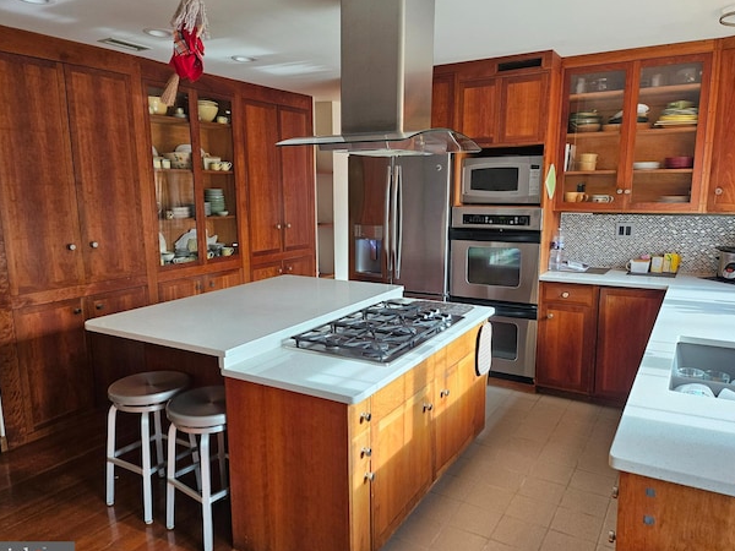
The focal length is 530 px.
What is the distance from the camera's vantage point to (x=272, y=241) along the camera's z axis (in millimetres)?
4680

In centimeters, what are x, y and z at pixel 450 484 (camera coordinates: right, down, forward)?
(42, 106, 268)

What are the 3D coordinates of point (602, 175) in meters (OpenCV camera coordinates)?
(1.69, -0.72, 3.82)

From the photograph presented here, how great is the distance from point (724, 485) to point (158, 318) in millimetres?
2211

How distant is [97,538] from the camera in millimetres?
2254

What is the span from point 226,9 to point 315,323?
160 centimetres

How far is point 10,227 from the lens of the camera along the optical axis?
2.91m

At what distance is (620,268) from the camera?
3.97m

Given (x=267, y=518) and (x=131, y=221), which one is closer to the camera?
(x=267, y=518)

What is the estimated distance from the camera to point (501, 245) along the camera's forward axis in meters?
3.84

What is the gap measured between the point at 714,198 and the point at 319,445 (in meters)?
3.03

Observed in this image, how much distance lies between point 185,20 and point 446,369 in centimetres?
184

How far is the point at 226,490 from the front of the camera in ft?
7.48

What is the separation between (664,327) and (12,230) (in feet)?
11.0

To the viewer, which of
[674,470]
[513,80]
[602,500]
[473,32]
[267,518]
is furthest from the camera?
[513,80]

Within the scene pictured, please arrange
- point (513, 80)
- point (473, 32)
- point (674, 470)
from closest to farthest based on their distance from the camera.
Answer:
point (674, 470), point (473, 32), point (513, 80)

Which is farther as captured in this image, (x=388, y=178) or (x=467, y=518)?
(x=388, y=178)

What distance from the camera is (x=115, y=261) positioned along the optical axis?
3.47 metres

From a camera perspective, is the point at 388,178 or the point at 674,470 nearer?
the point at 674,470

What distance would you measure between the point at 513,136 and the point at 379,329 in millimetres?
2020

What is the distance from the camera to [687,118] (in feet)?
11.2

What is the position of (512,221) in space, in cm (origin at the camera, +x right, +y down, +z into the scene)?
(103, -39, 377)

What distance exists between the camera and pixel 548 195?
3712 mm
